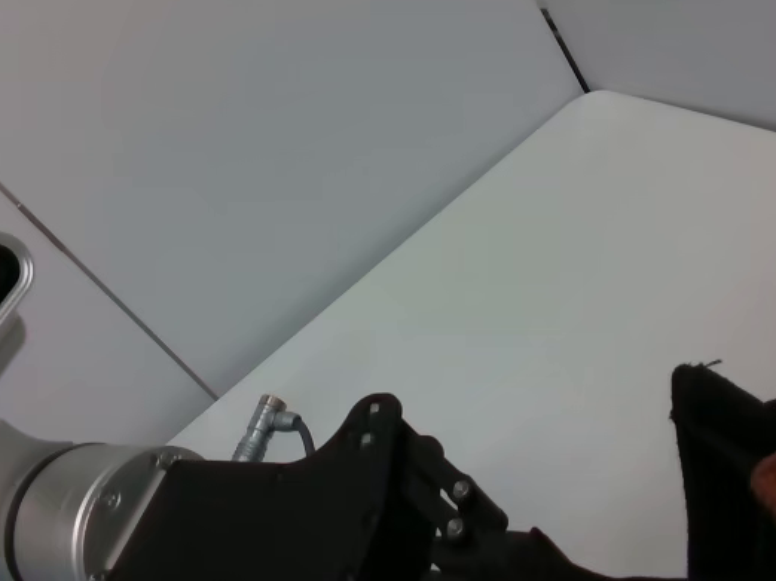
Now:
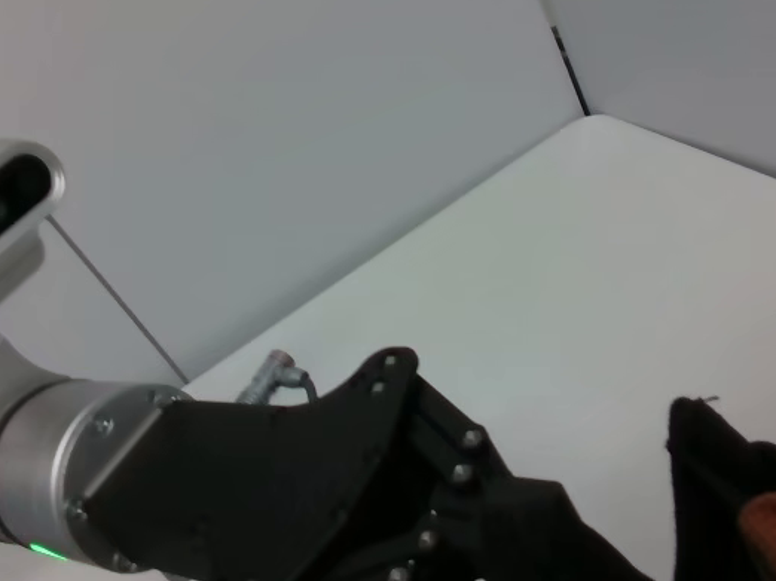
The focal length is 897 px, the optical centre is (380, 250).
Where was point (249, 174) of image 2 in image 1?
[253, 186]
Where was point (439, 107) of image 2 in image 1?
[435, 100]
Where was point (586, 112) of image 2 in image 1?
[585, 89]
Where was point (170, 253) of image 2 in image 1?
[184, 272]
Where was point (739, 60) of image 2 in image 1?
[725, 17]
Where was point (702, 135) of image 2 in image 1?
[700, 99]
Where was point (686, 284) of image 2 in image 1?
[694, 248]
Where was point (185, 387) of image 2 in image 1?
[213, 402]
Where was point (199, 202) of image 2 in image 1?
[207, 219]
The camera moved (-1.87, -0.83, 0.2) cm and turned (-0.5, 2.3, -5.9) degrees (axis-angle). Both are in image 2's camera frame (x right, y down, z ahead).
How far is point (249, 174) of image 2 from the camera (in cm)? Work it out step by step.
In image 1: (253, 186)
Lens distortion: small
Corrected for the turn = (253, 186) rotated by (0.5, -2.3, 5.9) degrees = (224, 163)
Parallax in x = 224 − 249 = -25 px
Pixels from centre = 224 − 380 = -156 px
Depth = (focal length × move right − pixels from centre × move ahead) / parallax = (897 × (-1.87) − (-156) × 0.2) / (-25) = (-1677.39 − (-31.2)) / (-25) = -1646.19 / (-25) = 65.8 cm
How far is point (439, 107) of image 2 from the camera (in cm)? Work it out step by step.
In image 1: (435, 100)
Lens distortion: small
Corrected for the turn = (435, 100) rotated by (0.5, -2.3, 5.9) degrees = (415, 97)
Parallax in x = 415 − 439 = -24 px
Pixels from centre = 415 − 380 = 35 px
Depth = (focal length × move right − pixels from centre × move ahead) / parallax = (897 × (-1.87) − 35 × 0.2) / (-24) = (-1677.39 − 7) / (-24) = -1684.39 / (-24) = 70.2 cm
